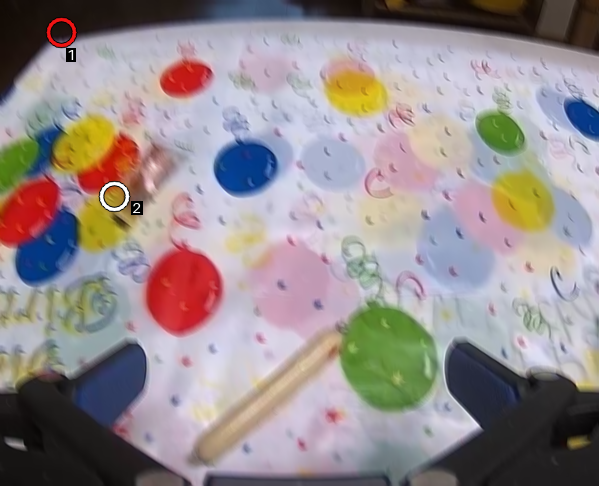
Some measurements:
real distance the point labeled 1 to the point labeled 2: 210.3 centimetres.
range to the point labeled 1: 183.3 centimetres.
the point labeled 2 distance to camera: 26.1 centimetres.
